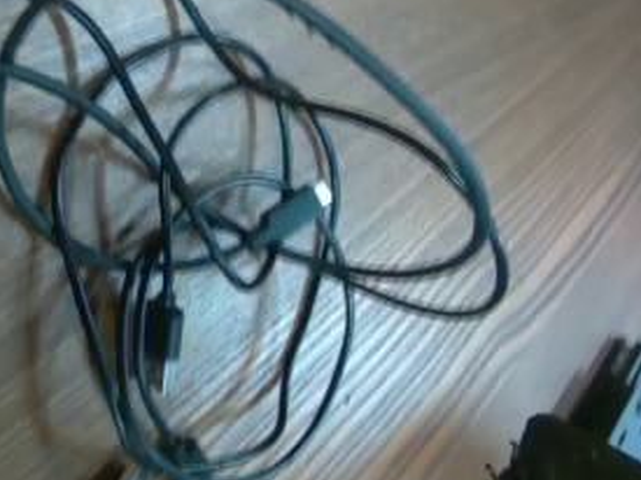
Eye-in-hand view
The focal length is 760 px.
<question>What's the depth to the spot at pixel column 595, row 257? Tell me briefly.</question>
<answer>The range from the camera to the spot at pixel column 595, row 257 is 22.3 in.</answer>
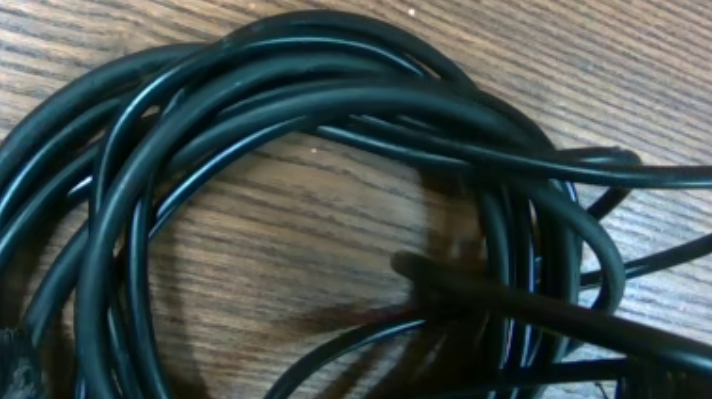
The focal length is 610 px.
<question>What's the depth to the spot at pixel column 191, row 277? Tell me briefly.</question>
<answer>The range from the camera to the spot at pixel column 191, row 277 is 4.3 in.</answer>
